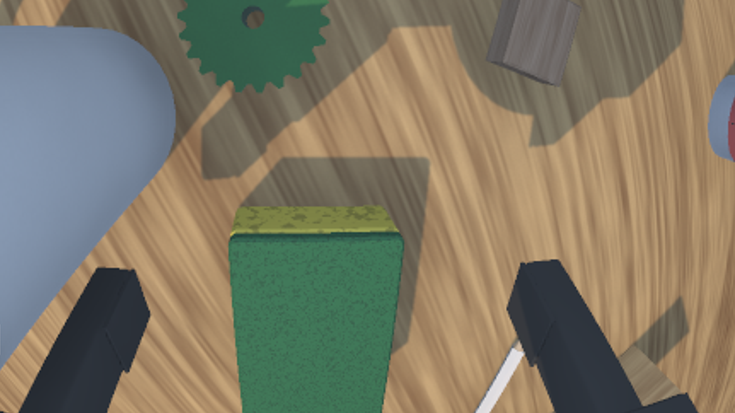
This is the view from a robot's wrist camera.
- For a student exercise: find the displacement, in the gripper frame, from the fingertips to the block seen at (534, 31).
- Right: 2.9 inches, then up: 2.5 inches, then forward: 2.3 inches
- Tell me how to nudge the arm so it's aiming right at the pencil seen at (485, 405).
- Right: 3.4 inches, then down: 4.7 inches
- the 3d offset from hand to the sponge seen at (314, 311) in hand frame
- Left: 0.2 inches, then down: 1.0 inches, then forward: 0.7 inches
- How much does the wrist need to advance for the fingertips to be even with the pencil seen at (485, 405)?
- 1.3 inches
